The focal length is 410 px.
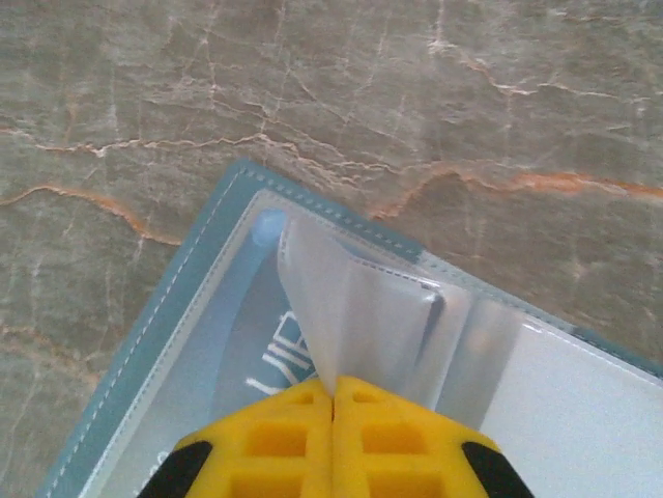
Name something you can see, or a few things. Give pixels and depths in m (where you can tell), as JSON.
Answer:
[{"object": "clear sleeve", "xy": [352, 301]}, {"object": "open wallet", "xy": [207, 353], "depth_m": 0.107}]

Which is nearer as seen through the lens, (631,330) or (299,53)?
(631,330)

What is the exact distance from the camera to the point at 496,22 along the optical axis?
0.417ft

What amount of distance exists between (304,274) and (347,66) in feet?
0.219

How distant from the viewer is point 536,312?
10.7 centimetres

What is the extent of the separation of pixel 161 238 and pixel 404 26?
0.325 feet

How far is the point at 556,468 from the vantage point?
0.094 m

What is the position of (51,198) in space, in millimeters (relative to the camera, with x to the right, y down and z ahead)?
(-84, -14, 119)

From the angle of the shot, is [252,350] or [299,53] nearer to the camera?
[252,350]

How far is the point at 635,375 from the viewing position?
0.324ft

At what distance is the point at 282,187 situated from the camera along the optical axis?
11.7 cm

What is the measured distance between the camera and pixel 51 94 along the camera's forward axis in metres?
0.126

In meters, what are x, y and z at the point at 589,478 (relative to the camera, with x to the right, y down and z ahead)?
(0.059, 0.054, 0.093)

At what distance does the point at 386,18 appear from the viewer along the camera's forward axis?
0.422ft

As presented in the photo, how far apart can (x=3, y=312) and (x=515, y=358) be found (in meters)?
0.139

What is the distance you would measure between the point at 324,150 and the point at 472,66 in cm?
5.3

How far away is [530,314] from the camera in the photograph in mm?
106

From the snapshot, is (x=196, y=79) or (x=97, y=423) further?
(x=196, y=79)
